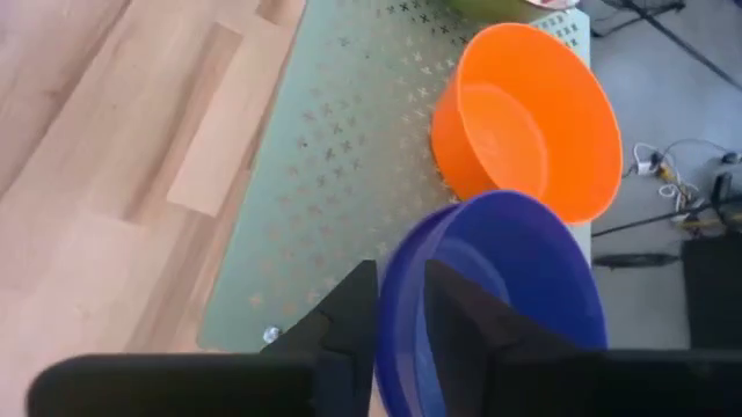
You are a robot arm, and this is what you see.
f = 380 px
<question>pointing at the orange mini bowl at (526, 134): required horizontal and vertical move</question>
<answer>9.4cm right and 1.7cm up.</answer>
<question>how far left-right is the blue bowl at (499, 236) relative to the hand</question>
<answer>4.8cm right.</answer>
<question>How far must I push the gripper forward so the fingertips line up with the blue bowl at (499, 236)?</question>
<answer>5.8cm.</answer>
<question>How far is the orange mini bowl at (526, 134) from where the picture was taken?</question>
<answer>24.7cm.</answer>
